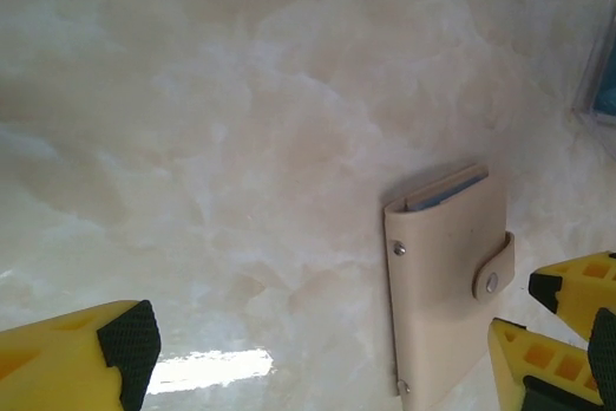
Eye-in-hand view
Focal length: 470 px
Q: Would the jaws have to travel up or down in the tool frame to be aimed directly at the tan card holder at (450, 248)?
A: down
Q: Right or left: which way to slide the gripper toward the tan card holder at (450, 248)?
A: right
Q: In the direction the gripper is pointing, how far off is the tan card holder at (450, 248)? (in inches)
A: 4
